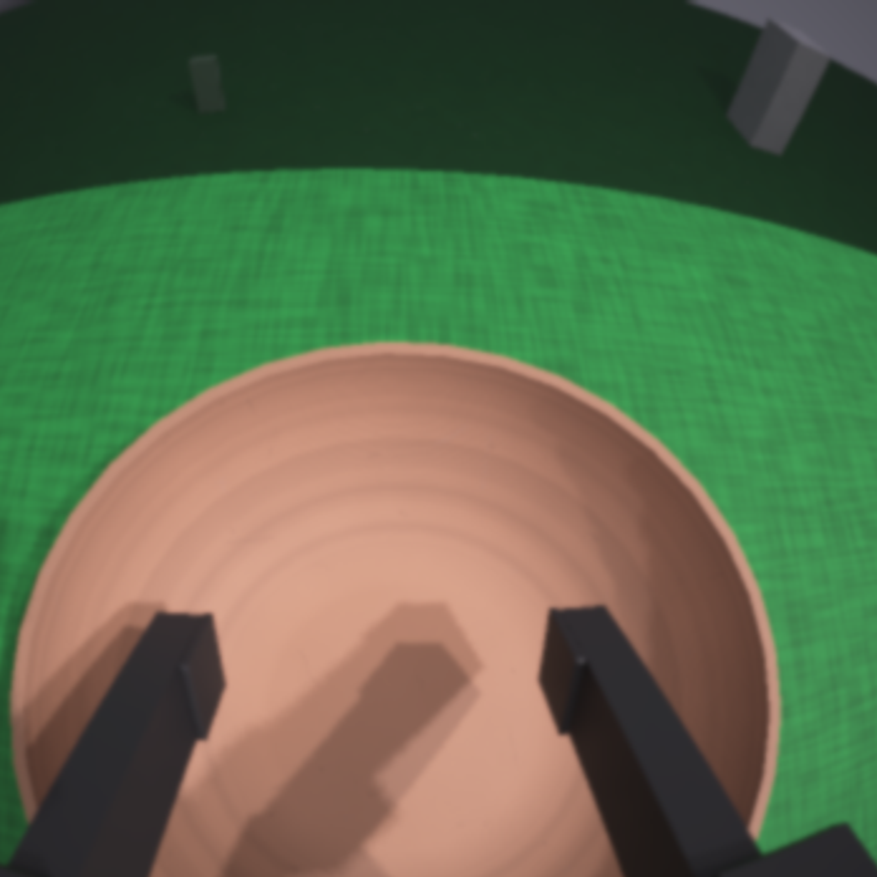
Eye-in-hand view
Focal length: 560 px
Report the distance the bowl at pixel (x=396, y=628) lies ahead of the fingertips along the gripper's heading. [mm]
27 millimeters
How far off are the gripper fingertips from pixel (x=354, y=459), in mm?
51 millimeters
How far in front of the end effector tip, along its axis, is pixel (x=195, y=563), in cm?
3 centimeters
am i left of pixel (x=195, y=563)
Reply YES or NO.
NO
